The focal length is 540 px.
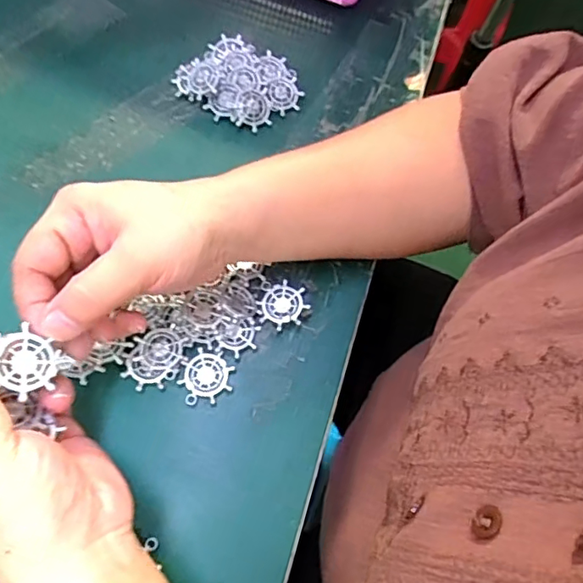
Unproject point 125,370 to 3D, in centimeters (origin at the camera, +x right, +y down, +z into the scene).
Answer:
(-9.7, 4.7, 31.2)

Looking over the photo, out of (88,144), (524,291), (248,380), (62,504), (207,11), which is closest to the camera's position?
(62,504)

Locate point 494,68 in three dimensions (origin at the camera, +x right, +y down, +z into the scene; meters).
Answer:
(0.119, -0.131, 0.322)

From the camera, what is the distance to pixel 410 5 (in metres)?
0.453

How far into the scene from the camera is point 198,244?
0.258 metres

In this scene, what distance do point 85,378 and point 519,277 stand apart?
24.1cm

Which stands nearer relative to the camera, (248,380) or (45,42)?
(248,380)

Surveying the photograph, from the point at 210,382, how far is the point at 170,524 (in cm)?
8.0

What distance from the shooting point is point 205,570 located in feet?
0.922

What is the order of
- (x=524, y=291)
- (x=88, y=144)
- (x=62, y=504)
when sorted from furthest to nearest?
1. (x=88, y=144)
2. (x=524, y=291)
3. (x=62, y=504)

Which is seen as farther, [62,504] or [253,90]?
[253,90]

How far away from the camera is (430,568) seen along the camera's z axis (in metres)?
0.207

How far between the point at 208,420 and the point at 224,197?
0.129 metres

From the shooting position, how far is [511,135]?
11.90 inches

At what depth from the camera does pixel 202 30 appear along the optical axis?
41.3cm

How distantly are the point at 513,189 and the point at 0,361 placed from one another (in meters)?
0.274

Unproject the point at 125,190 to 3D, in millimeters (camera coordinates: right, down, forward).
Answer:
(-80, -48, 257)

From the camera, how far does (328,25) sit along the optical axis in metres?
0.431

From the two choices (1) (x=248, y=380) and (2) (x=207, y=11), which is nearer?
(1) (x=248, y=380)

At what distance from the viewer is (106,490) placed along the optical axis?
232mm

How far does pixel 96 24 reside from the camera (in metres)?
0.412

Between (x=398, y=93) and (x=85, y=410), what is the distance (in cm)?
31.7

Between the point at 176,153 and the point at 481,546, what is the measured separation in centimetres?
30.0
